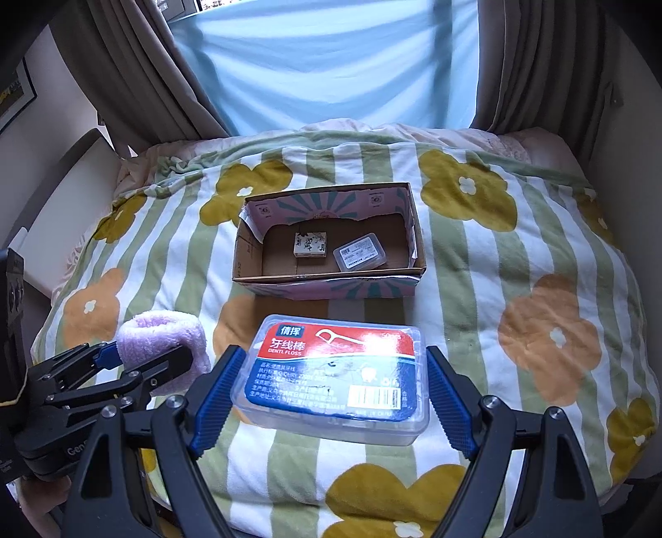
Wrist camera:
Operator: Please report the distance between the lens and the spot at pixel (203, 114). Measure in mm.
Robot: 702 millimeters
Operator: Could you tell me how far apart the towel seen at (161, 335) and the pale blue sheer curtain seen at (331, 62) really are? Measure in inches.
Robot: 39.3 inches
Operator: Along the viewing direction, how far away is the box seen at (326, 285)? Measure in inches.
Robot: 15.7 inches
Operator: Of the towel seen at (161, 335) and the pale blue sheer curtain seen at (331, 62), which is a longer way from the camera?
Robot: the pale blue sheer curtain
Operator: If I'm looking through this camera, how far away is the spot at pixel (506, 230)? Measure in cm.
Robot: 44.2 centimeters
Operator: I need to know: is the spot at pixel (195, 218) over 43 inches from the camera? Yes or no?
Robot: no
